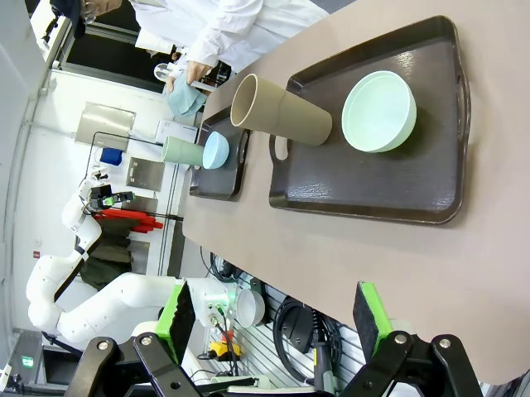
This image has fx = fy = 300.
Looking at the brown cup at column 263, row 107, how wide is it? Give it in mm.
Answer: 73
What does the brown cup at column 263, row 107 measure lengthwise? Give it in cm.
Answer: 17.4
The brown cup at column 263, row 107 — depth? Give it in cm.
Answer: 42.5
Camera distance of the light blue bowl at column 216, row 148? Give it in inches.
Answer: 32.4
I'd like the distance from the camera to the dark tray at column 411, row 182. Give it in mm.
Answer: 360
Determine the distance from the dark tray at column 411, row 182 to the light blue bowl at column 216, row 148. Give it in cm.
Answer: 58.2
